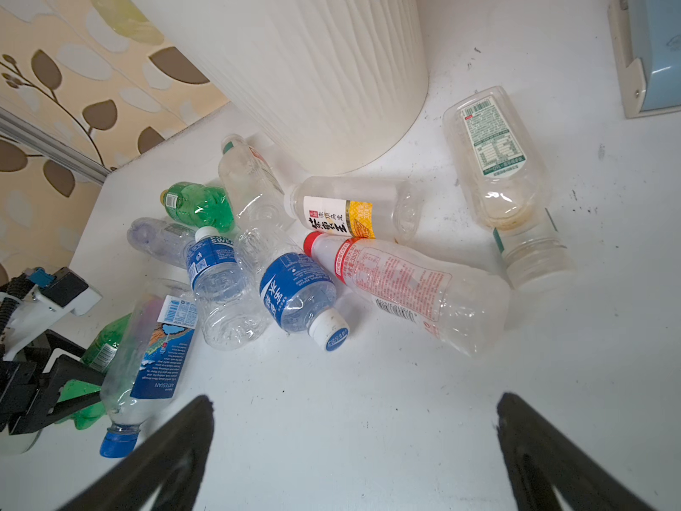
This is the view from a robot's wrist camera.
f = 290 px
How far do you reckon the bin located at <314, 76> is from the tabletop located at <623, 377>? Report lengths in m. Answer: 0.311 m
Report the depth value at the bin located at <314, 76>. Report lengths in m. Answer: 0.249 m
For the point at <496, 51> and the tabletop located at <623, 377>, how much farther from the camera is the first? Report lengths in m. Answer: 0.145 m
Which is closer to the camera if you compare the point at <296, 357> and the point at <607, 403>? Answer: the point at <607, 403>
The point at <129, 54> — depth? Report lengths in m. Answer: 0.564 m
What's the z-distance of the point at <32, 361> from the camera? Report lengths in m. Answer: 0.318 m
